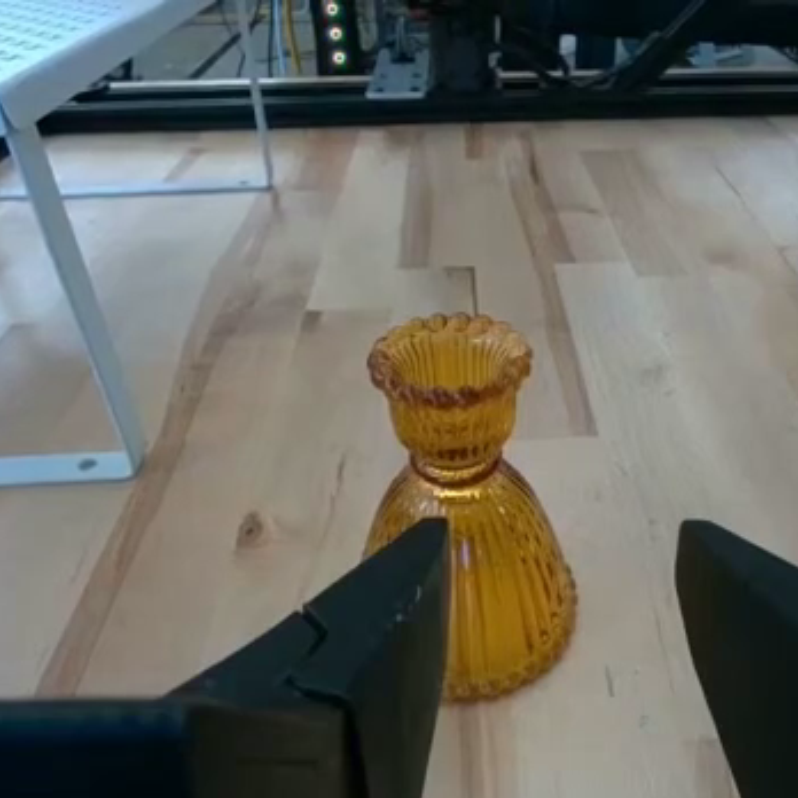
<question>Please check if the fingers are aligned to the ribbed amber bulb-shaped holder near 450,363 within 1 centimetre.</question>
<answer>No</answer>
<question>In the approach direction, what's the distance between the fingertips and the ribbed amber bulb-shaped holder near 450,363? Measure in cm.</question>
<answer>7.7 centimetres</answer>
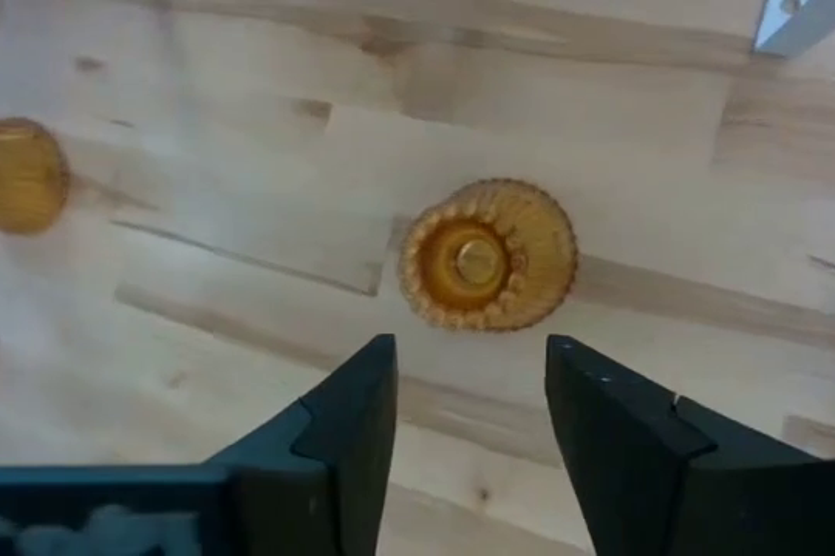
<question>In the approach direction, what's the distance between the fingertips and the amber bulb-shaped holder near 5,176? Measure in cm.</question>
<answer>17.9 centimetres</answer>
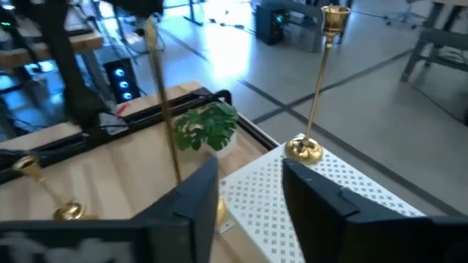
<question>In the approach direction, what's the distance between the fingertips and the gold candlestick near 303,149? Measure in cm.</question>
<answer>29.0 centimetres</answer>
